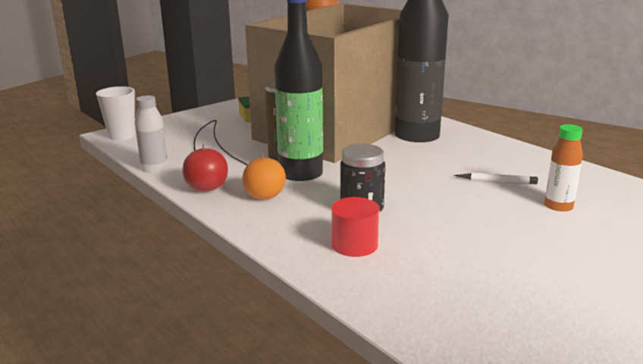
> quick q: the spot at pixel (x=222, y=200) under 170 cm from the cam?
Yes.
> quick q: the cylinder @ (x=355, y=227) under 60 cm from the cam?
No.
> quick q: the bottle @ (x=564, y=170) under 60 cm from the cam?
No.
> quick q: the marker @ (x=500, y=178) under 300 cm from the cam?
Yes.
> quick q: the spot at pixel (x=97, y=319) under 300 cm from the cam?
Yes.
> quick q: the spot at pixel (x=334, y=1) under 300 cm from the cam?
Yes.
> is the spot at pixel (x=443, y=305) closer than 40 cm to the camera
No.
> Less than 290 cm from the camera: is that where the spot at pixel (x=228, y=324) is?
Yes.
